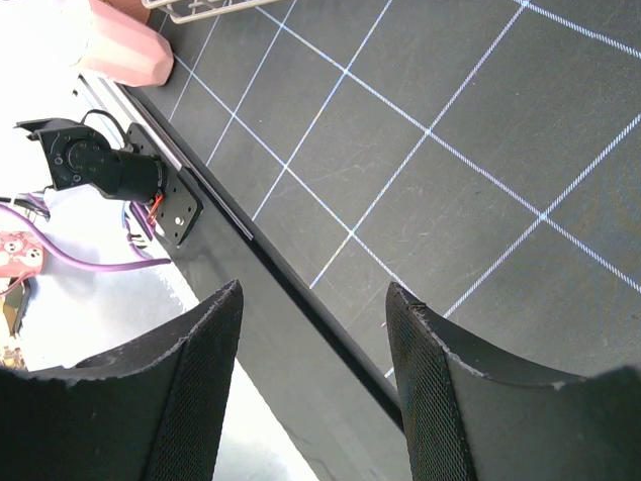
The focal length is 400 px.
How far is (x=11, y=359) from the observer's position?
83.3cm

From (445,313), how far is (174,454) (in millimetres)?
266

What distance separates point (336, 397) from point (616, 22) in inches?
13.88

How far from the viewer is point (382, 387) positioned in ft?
1.142

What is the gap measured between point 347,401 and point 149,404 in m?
0.321

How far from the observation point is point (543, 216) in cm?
27.2

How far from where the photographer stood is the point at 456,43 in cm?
30.7

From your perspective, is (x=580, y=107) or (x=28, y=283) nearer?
(x=580, y=107)

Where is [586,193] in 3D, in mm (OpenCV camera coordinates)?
(175, -31, 257)

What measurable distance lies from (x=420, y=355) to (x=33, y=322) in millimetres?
907

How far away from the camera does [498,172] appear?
289 millimetres

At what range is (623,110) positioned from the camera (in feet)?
0.809

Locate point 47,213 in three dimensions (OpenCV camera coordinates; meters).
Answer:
(-0.505, -0.049, 0.724)

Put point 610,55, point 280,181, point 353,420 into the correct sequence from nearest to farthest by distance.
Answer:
1. point 610,55
2. point 353,420
3. point 280,181

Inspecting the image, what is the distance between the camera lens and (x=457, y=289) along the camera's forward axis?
30.6 centimetres

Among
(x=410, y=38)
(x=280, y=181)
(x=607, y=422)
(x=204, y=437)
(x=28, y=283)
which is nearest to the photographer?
(x=607, y=422)

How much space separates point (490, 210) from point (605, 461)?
0.896ft

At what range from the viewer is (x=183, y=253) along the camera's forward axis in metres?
0.498

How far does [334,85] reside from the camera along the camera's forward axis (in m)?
0.374

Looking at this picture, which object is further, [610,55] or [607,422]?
[610,55]

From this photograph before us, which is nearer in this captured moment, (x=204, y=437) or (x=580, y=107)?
(x=204, y=437)

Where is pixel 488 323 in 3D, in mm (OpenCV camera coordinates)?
(125, 62, 292)

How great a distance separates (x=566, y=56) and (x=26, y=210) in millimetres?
857
